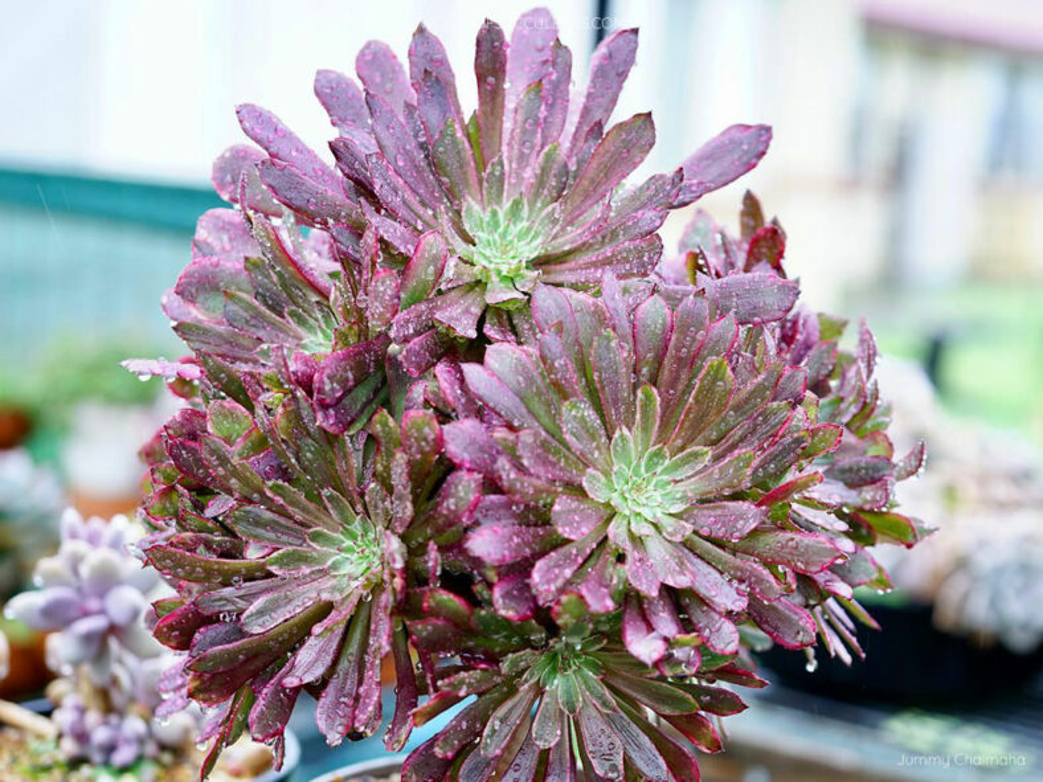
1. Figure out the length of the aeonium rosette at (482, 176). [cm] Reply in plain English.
14.1cm.
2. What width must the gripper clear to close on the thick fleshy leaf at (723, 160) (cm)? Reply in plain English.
1.2cm or so.
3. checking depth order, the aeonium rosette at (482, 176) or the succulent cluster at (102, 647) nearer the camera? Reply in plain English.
The aeonium rosette, I think.
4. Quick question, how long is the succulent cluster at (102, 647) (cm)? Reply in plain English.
Roughly 9.5cm at its longest.
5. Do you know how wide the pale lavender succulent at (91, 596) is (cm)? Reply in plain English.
I'd put it at 5.6cm.
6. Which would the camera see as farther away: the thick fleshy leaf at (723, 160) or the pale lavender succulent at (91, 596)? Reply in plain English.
The pale lavender succulent is deeper.
